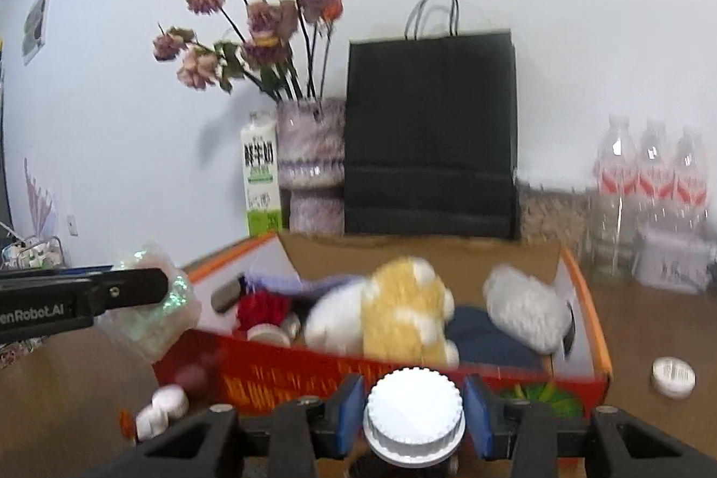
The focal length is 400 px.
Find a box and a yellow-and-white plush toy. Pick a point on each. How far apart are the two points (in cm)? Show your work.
Box: at (256, 376), depth ≈ 23.8 cm
Yellow-and-white plush toy: at (406, 308), depth ≈ 26.0 cm
Offset in the image plane ≈ 10.5 cm
Depth offset = 26.0 - 23.8 = 2.2 cm
Total distance = sqrt(offset in the image plane^2 + depth offset^2) = sqrt(10.5^2 + 2.2^2) = 10.7 cm
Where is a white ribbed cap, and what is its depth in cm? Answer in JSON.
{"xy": [412, 418], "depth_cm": 12.3}
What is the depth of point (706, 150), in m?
0.49
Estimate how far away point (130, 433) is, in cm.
22.0
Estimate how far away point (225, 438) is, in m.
0.07
